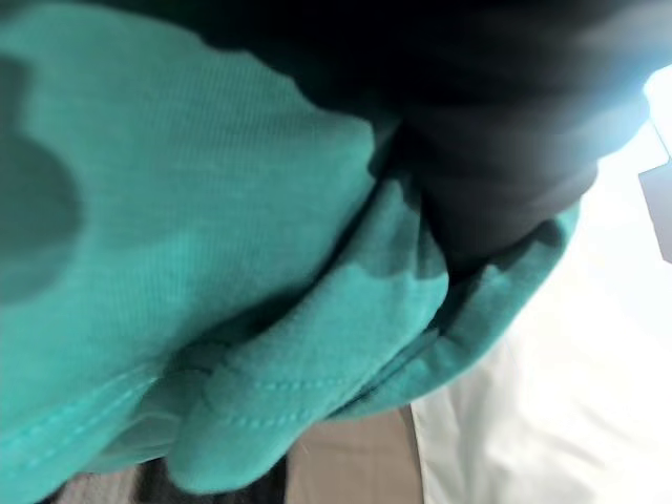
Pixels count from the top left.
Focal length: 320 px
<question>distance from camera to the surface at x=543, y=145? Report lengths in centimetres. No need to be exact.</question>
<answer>5 cm.</answer>
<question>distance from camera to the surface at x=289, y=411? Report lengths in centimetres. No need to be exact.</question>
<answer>6 cm.</answer>
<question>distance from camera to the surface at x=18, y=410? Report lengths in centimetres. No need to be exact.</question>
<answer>5 cm.</answer>
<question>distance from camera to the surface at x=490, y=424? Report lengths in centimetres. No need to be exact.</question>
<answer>23 cm.</answer>
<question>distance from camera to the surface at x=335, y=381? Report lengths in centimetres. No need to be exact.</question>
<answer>6 cm.</answer>
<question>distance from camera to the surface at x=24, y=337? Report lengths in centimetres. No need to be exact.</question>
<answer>5 cm.</answer>
